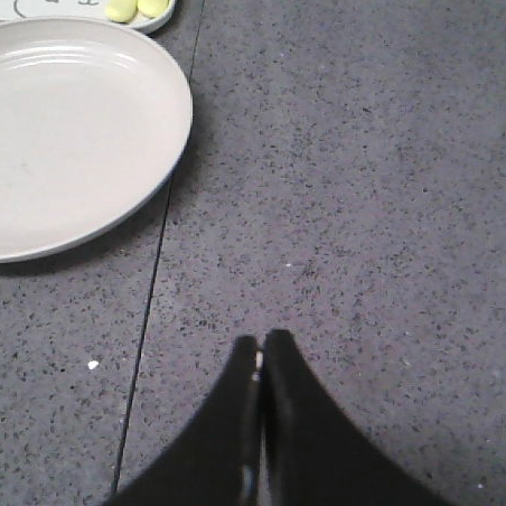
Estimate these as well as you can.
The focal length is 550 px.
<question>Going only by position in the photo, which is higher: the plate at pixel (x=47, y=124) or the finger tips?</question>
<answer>the plate at pixel (x=47, y=124)</answer>
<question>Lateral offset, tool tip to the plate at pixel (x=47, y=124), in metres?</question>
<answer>left by 0.138 m</answer>
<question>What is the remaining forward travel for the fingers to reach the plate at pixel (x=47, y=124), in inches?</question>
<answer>10.2 in</answer>
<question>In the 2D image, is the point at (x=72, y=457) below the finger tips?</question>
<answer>yes</answer>
